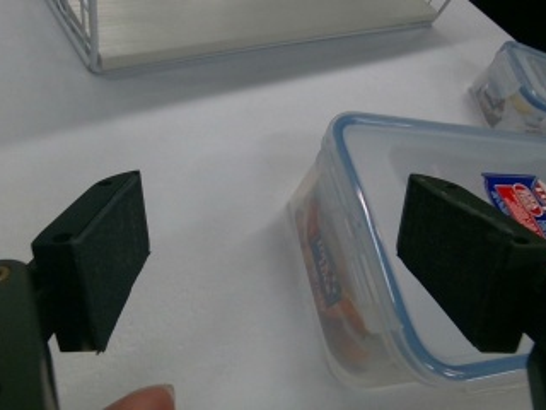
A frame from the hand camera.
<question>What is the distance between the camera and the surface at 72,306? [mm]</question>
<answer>70 mm from the camera.</answer>
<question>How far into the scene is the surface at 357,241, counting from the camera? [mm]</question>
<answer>156 mm or so.</answer>
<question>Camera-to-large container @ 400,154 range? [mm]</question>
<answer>Around 182 mm.</answer>
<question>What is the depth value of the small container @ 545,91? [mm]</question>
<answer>321 mm.</answer>
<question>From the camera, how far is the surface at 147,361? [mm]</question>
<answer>It's 154 mm away.</answer>
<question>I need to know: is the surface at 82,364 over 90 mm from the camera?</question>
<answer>Yes</answer>
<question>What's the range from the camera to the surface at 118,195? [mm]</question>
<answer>Close to 85 mm.</answer>
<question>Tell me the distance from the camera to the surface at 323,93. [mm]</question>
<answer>That's 303 mm.</answer>
